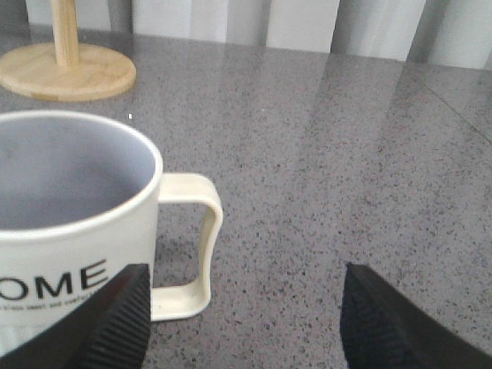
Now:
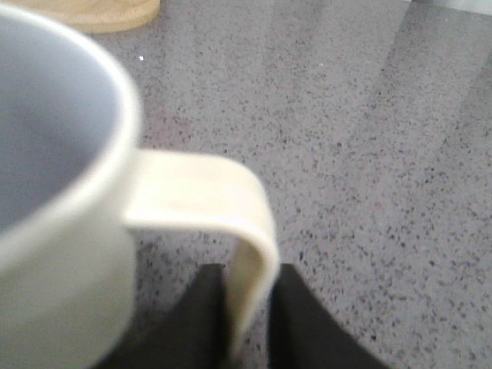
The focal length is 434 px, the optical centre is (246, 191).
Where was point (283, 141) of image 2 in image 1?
[240, 166]
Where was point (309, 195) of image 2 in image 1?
[260, 199]
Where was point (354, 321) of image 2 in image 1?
[292, 267]
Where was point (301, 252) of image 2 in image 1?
[257, 232]
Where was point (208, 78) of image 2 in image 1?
[182, 126]
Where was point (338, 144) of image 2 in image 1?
[278, 165]
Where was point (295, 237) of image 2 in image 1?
[253, 225]
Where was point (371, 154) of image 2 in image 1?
[300, 170]
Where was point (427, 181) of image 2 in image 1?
[338, 184]
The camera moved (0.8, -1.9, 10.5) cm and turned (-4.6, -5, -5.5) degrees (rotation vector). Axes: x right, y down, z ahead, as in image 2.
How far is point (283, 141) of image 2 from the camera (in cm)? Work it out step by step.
Match in image 1: (240, 166)
Lens distortion: small
Without the rotation = (240, 166) rotated by (4.6, 5, 5.5) degrees = (282, 132)
Shift in y = 132 - 141 = -9 px, too small to triangulate
Depth by eye ≈ 24.3 cm
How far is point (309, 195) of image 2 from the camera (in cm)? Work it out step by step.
Match in image 1: (260, 199)
Lens distortion: small
Without the rotation = (260, 199) rotated by (4.6, 5, 5.5) degrees = (299, 167)
Shift in y = 167 - 195 = -28 px
Pixels from centre = 167 - 191 = -24 px
Depth = (focal length * move down - pixels from centre * move ahead) / shift = (434 * (-1.9) - (-24) * 10.5) / (-28) = (-824.6 - (-252)) / (-28) = -572.6 / (-28) = 20.4 cm
